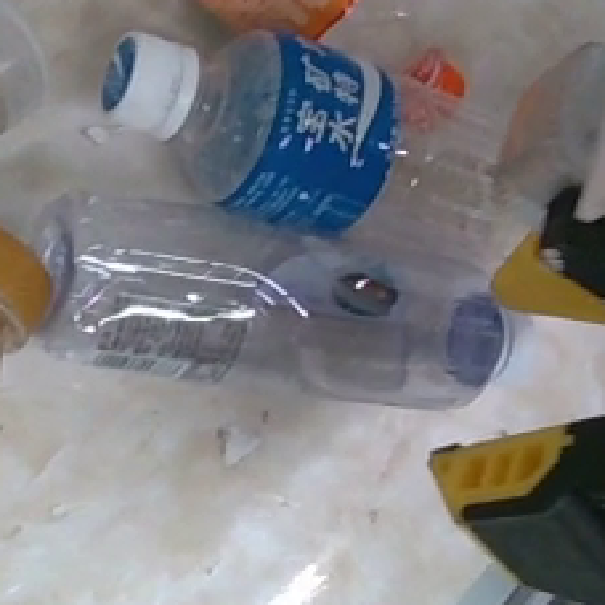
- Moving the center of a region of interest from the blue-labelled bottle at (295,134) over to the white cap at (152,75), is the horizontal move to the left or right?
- left
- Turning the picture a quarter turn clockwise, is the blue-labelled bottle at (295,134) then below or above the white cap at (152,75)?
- below
